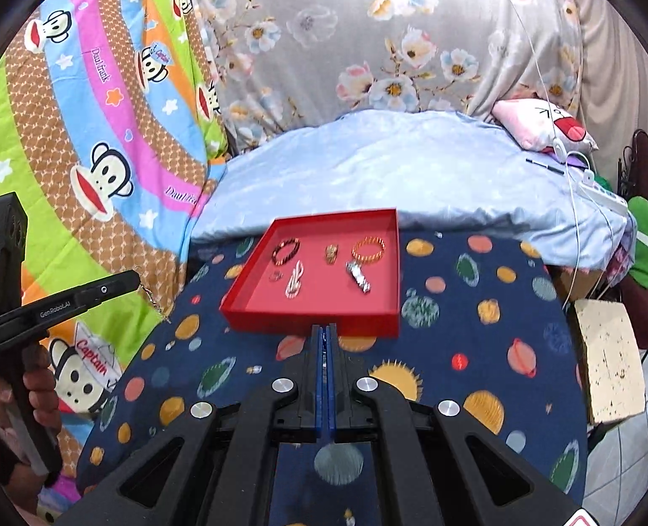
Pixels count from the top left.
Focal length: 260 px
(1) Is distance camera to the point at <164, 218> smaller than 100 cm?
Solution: Yes.
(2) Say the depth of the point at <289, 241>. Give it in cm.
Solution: 52.1 cm.
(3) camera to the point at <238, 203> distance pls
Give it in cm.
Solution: 65.4 cm.
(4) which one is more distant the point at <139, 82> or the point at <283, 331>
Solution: The point at <139, 82>.
